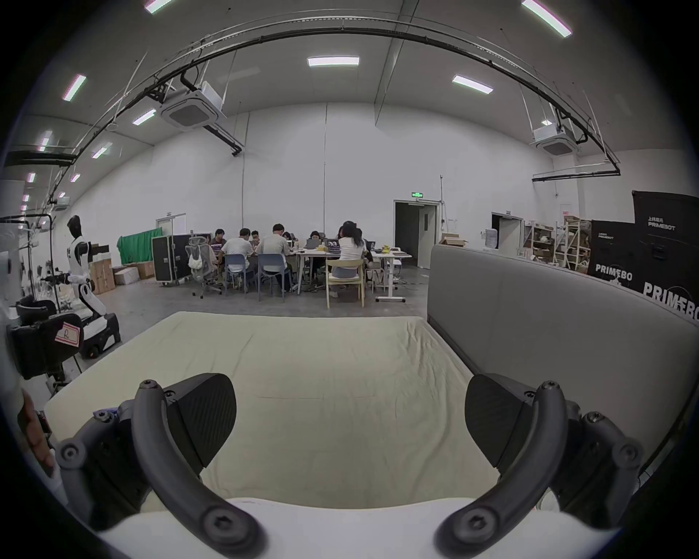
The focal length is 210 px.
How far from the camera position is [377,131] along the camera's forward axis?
535.7cm

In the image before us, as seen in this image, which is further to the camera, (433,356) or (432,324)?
(432,324)

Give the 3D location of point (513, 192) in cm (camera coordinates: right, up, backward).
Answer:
(629.3, 335.5, -586.0)

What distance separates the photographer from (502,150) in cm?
543.1

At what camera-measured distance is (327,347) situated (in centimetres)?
102.9

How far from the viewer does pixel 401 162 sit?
5.613 m

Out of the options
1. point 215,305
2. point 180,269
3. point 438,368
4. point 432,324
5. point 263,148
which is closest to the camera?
point 438,368

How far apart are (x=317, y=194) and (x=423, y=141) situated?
12.746 feet

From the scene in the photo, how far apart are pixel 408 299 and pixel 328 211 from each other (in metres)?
3.714

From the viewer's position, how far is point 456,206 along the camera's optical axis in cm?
597.7

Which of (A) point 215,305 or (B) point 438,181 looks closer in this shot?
(A) point 215,305

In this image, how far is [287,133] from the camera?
5.243 metres

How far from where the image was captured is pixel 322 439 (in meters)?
0.485

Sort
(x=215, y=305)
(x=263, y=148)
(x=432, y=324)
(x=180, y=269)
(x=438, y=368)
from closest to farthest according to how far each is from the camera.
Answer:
(x=438, y=368) → (x=432, y=324) → (x=215, y=305) → (x=180, y=269) → (x=263, y=148)

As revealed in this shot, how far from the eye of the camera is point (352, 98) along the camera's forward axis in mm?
4880

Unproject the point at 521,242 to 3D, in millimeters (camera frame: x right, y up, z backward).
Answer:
(7026, 1514, -6464)

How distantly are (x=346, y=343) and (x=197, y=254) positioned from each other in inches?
139.26

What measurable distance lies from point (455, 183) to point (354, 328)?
671.4cm

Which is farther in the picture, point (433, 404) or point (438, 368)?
point (438, 368)

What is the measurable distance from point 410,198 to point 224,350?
6267 mm

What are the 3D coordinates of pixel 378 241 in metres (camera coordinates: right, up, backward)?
(0.866, 1.173, -6.136)

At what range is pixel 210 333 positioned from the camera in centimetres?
106.2

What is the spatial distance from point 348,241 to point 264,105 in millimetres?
6070
